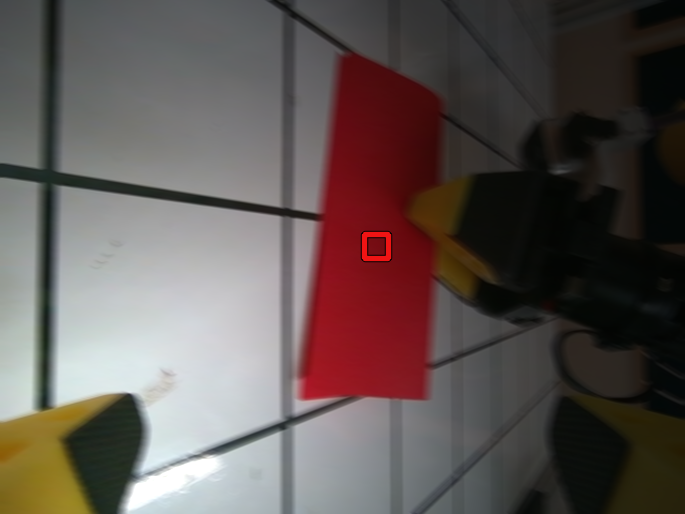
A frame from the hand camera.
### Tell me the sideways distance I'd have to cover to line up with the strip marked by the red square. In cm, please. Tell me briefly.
For the strip marked by the red square: 1.9 centimeters to the right.

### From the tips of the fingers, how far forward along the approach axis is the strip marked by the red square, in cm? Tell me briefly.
Approximately 16.1 centimeters.

